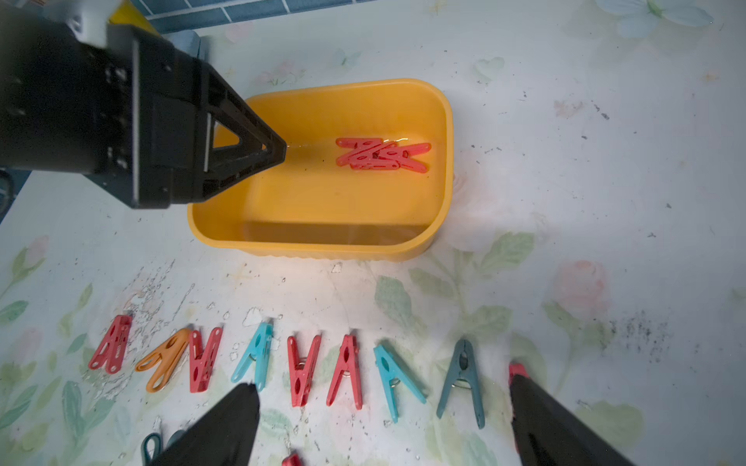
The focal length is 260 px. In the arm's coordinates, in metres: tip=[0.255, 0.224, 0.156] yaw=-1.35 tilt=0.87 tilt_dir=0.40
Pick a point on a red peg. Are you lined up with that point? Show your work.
Red peg: at (301, 369)
Going straight down, the gripper lands at: (413, 371)
Offset right in the picture ≈ -0.098 m
Offset up in the picture ≈ 0.000 m
Picture right, in the arm's axes = (cos(yaw), sin(yaw)) = (cos(-1.35), sin(-1.35)) = (0.219, -0.976)
Picture up, in the arm's axes = (-sin(yaw), cos(yaw)) = (0.976, 0.219)
Move = offset right × picture right + offset up × picture up = -0.098 × (0.219, -0.976) + 0.000 × (0.976, 0.219) = (-0.021, 0.096) m
New position = tip + move = (0.255, 0.224) + (-0.021, 0.096) = (0.234, 0.320) m
Length of the move = √((-0.021)² + 0.096²) = 0.098 m
Lined up (within 0.02 m)? 0.098 ≥ 0.02, so no
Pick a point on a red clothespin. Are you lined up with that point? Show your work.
Red clothespin: at (112, 346)
Going straight down, the gripper lands at: (413, 371)
Offset right in the picture ≈ -0.319 m
Offset up in the picture ≈ 0.018 m
Picture right, in the arm's axes = (cos(yaw), sin(yaw)) = (cos(-1.35), sin(-1.35)) = (0.219, -0.976)
Picture up, in the arm's axes = (-sin(yaw), cos(yaw)) = (0.976, 0.219)
Move = offset right × picture right + offset up × picture up = -0.319 × (0.219, -0.976) + 0.018 × (0.976, 0.219) = (-0.052, 0.315) m
New position = tip + move = (0.255, 0.224) + (-0.052, 0.315) = (0.203, 0.539) m
Length of the move = √((-0.052)² + 0.315²) = 0.319 m
Lined up (within 0.02 m)? 0.319 ≥ 0.02, so no
